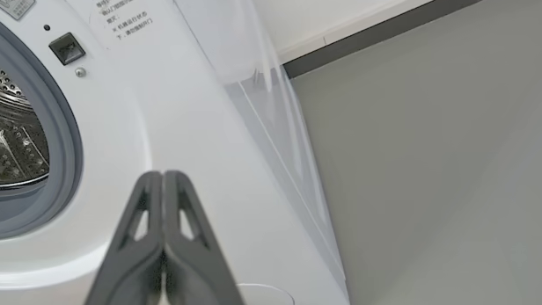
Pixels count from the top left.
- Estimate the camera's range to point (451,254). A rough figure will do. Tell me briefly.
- Seen from the camera, point (451,254) lies at a depth of 628 millimetres.
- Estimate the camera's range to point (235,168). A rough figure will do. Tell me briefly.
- Seen from the camera, point (235,168) lies at a depth of 404 millimetres.
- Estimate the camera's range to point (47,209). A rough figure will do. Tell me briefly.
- Seen from the camera, point (47,209) lies at a depth of 442 millimetres.
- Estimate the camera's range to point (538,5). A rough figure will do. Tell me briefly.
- Seen from the camera, point (538,5) lies at a depth of 899 millimetres.
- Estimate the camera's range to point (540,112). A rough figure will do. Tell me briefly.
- Seen from the camera, point (540,112) lies at a depth of 737 millimetres.
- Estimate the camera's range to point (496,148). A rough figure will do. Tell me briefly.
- Seen from the camera, point (496,148) lies at a depth of 718 millimetres.
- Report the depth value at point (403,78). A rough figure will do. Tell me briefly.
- Seen from the camera, point (403,78) lies at a depth of 903 millimetres.
